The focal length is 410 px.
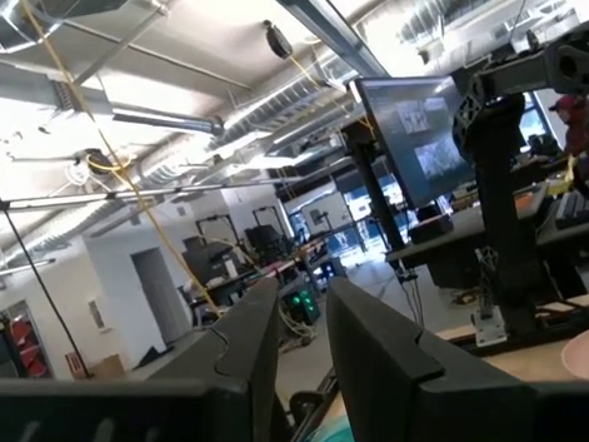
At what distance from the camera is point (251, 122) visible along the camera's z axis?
5.09 m

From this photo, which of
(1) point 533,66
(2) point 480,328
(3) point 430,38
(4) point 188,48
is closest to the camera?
(1) point 533,66

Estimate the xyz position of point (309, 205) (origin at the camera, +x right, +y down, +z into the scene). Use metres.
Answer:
(0.203, -0.213, 5.798)

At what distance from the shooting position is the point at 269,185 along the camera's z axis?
5.97 metres

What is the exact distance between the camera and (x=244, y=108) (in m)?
4.84

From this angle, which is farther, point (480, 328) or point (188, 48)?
point (188, 48)

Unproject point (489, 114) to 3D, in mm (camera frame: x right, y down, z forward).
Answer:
(263, -144, 560)

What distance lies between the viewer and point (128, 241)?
20.650 feet

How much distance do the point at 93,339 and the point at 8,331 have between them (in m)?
3.70

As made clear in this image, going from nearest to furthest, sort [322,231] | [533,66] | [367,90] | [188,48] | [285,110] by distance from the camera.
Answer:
[533,66] < [367,90] < [188,48] < [285,110] < [322,231]

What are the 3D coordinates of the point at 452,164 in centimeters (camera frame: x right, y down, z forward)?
(56.2, -20.2, 148.1)

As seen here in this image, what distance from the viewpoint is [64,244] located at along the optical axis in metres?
5.96

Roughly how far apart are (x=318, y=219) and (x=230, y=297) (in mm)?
1703

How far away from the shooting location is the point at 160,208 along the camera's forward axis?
5.88 metres

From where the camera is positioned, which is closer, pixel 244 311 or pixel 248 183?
pixel 244 311

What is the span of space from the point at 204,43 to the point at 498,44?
385.6 cm

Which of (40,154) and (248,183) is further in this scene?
(248,183)

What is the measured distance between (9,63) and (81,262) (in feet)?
12.71

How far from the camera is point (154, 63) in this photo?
3.77 m

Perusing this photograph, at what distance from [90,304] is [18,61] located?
4056mm

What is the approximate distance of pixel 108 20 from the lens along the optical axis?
3.01 m

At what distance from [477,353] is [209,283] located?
4332 mm

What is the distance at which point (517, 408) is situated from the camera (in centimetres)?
4.0
